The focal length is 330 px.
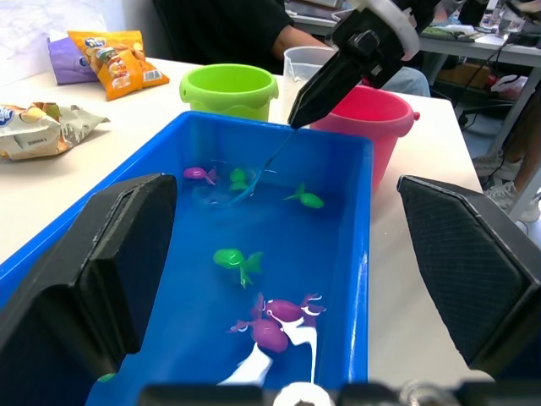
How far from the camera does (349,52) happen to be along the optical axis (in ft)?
0.80

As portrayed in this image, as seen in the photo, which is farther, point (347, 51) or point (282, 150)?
point (282, 150)

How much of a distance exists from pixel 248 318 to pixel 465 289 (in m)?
0.17

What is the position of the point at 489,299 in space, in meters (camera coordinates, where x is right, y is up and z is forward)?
(0.042, -0.018, 0.062)

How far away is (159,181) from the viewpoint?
3.16 inches

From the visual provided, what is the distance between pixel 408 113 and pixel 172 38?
740 millimetres

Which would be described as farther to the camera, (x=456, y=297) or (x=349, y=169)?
(x=349, y=169)

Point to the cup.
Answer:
[303,67]

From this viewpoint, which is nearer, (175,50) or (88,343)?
(88,343)

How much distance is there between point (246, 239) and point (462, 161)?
33.8 cm

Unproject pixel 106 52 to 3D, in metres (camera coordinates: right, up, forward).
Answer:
(-0.269, 0.253, 0.557)

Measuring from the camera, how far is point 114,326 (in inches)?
2.45

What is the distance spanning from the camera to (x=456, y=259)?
70mm

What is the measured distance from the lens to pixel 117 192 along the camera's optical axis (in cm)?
7.2

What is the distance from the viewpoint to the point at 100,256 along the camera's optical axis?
2.20 inches

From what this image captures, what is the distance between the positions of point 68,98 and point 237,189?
40.5 cm

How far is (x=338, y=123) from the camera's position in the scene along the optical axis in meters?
0.30

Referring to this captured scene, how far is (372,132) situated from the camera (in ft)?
0.97
